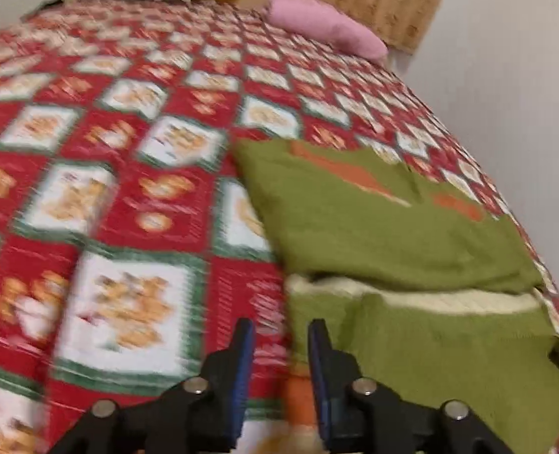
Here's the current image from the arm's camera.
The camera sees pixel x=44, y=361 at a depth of 0.114 m.
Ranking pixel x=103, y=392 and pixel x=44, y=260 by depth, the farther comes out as pixel x=44, y=260.
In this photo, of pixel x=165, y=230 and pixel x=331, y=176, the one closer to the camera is pixel x=165, y=230.
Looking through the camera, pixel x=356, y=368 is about 0.085 m away.
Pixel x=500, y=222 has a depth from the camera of 0.390 m.
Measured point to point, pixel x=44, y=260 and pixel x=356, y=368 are 0.190 m apart.
